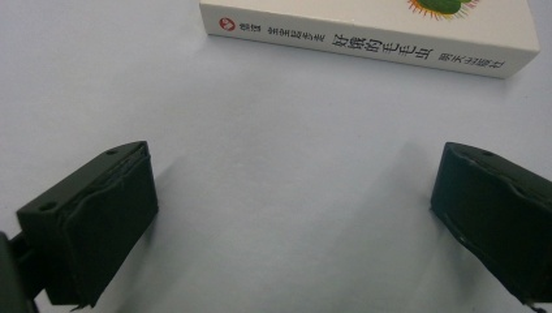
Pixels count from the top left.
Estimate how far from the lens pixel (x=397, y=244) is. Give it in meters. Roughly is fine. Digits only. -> 0.09
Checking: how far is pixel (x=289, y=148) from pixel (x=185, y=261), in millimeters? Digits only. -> 52
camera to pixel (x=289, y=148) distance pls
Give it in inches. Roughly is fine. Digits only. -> 4
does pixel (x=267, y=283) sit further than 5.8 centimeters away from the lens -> yes
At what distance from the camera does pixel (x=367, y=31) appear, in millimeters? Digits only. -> 112
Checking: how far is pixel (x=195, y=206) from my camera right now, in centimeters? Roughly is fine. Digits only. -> 10
